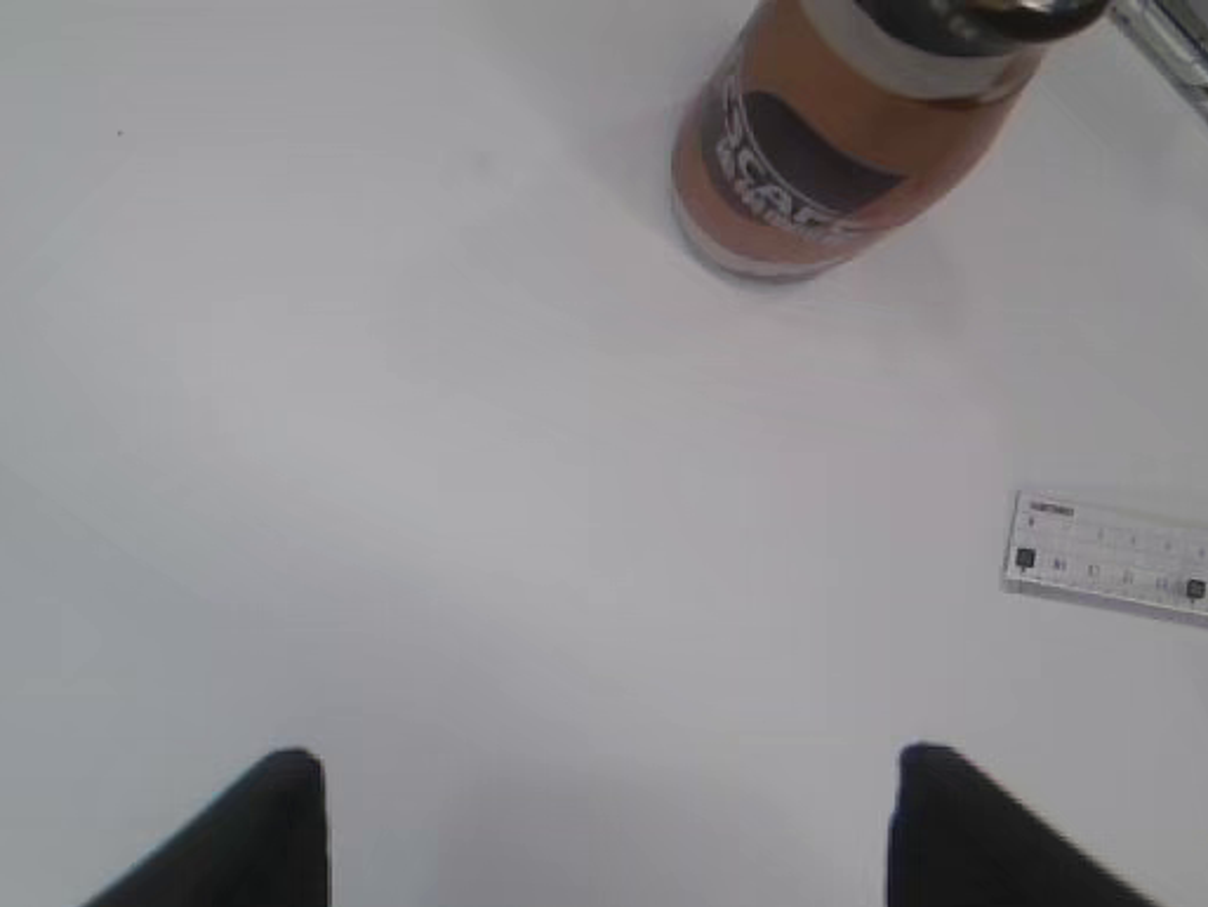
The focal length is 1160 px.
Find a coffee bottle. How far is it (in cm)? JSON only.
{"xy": [834, 123], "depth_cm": 22.2}
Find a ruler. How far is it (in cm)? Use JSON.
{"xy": [1166, 568], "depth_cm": 33.4}
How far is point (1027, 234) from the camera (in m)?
0.33
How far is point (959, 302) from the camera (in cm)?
32.6
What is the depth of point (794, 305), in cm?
31.8
